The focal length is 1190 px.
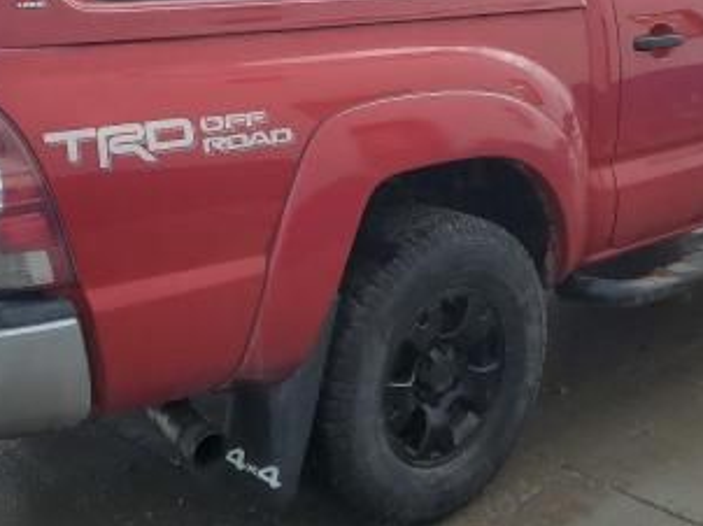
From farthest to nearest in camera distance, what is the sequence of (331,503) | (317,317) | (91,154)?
(331,503) → (317,317) → (91,154)

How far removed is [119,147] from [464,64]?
39.5 inches

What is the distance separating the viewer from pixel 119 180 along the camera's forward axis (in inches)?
91.7

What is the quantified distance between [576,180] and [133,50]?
1420 mm

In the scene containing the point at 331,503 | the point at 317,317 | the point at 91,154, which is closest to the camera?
the point at 91,154

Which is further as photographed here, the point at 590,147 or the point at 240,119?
the point at 590,147

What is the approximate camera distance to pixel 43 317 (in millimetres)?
2327

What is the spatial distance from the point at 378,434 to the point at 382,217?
1.76 feet

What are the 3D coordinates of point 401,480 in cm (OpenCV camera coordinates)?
(13, 55, 307)

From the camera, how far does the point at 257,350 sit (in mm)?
2669

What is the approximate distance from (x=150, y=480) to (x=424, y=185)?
1.17 meters

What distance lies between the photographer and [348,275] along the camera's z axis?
2918mm

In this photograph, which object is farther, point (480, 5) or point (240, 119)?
point (480, 5)

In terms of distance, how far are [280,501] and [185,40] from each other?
1.15 m

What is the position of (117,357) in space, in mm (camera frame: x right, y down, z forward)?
(-476, 190, 2448)

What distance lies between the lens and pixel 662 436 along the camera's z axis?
3.75 meters

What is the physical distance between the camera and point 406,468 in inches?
121

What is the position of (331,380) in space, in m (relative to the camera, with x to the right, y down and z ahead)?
(-0.05, 0.28, 2.90)

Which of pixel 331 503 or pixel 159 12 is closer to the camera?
pixel 159 12

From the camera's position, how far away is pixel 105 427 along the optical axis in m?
3.75

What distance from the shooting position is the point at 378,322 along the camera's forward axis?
2891 mm

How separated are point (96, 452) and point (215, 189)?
1436 millimetres

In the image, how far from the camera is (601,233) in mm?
3572
